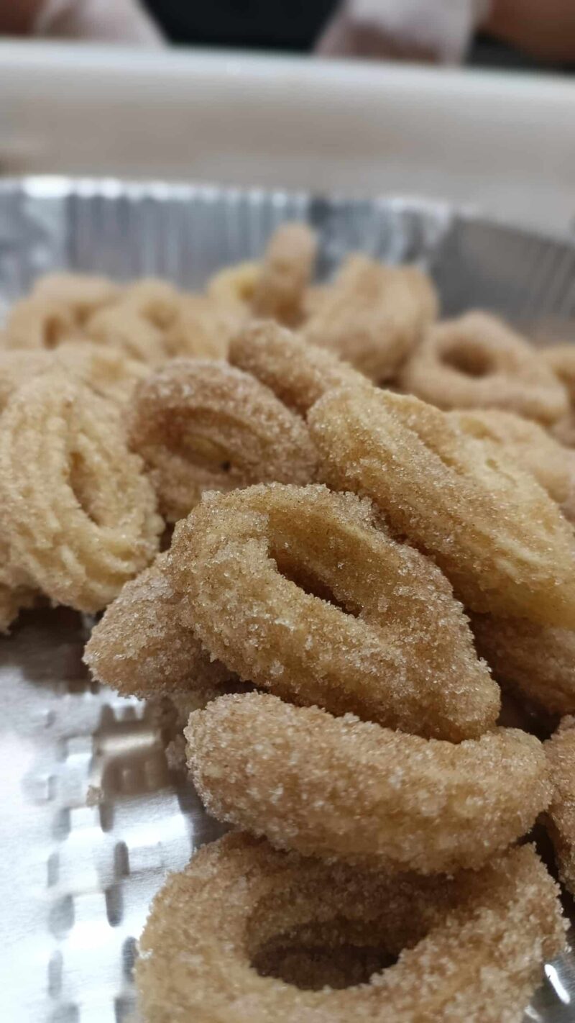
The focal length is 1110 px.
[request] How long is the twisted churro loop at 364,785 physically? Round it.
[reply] 6 cm
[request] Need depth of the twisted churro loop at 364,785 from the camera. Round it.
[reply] 18 cm
